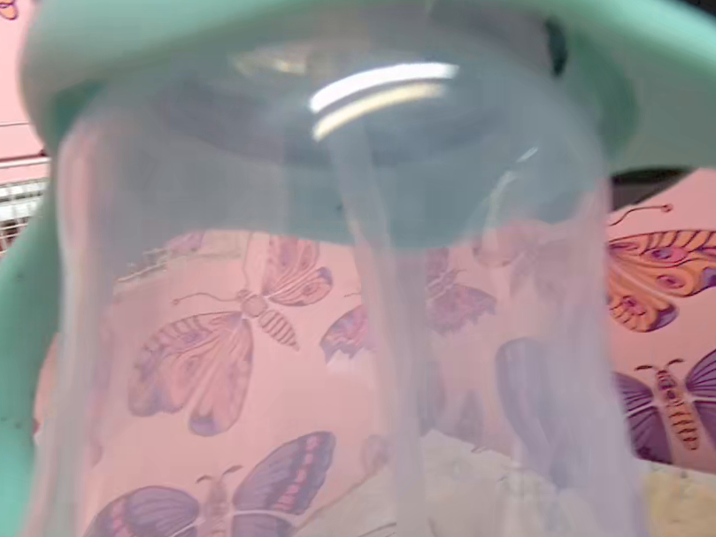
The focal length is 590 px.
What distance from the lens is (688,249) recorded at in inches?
25.90

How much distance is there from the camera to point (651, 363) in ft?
2.33

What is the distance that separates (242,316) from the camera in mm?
63

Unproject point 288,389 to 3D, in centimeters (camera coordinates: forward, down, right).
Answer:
(6.2, 1.2, -0.7)

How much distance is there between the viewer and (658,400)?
0.71m

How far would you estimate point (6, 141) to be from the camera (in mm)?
534

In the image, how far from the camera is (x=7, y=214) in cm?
50.1

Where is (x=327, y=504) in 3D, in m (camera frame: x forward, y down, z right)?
(0.059, 0.023, -0.003)

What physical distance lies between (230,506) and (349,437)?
0.01 metres

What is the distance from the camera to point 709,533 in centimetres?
54.6

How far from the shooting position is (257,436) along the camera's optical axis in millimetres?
60
